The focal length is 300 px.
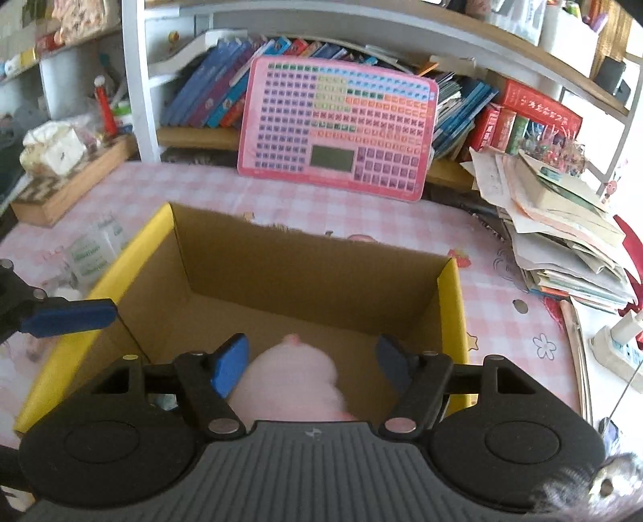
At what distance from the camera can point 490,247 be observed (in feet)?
1.38

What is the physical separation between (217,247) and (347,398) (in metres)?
0.18

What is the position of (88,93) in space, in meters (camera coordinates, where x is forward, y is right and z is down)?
(0.618, -0.695, -0.545)

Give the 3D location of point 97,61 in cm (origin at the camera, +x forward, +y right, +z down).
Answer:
(59.2, -68.0, -65.9)

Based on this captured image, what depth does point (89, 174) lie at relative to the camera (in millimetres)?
438

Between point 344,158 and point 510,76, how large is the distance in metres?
0.51

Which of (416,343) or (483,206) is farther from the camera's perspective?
(483,206)

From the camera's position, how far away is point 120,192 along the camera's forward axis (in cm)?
44.8

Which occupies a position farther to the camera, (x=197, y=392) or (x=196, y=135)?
(x=196, y=135)

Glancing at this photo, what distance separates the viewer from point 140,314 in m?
0.21

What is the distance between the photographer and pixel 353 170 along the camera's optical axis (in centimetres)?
47.4

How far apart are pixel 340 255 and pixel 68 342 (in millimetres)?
205

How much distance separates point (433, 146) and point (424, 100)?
115mm

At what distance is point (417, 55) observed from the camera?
491mm

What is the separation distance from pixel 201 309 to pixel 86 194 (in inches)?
15.38

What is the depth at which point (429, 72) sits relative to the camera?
1.384 feet

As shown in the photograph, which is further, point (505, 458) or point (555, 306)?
point (555, 306)

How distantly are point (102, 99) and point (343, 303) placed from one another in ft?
2.12

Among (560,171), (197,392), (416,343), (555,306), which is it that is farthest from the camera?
(560,171)

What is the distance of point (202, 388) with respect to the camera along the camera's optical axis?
7.3 cm

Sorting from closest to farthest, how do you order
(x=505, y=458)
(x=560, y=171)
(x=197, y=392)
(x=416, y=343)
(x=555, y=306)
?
(x=505, y=458) < (x=197, y=392) < (x=416, y=343) < (x=555, y=306) < (x=560, y=171)

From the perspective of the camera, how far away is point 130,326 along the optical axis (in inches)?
8.02

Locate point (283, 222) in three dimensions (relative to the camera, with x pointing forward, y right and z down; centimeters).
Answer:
(41.6, -4.0, -6.4)
